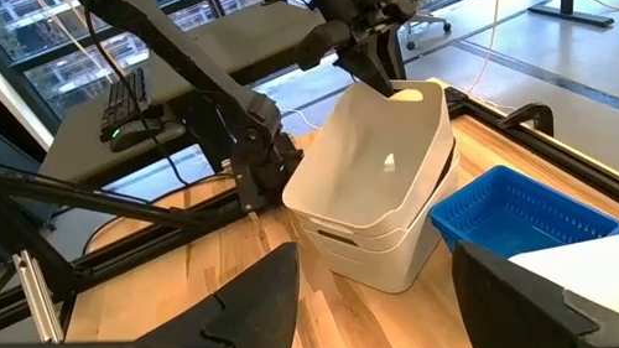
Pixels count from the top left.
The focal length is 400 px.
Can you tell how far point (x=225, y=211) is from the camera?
26.5 in
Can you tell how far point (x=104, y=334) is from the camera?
22.1 in
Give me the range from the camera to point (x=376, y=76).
19.5 in
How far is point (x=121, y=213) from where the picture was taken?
24.8 in
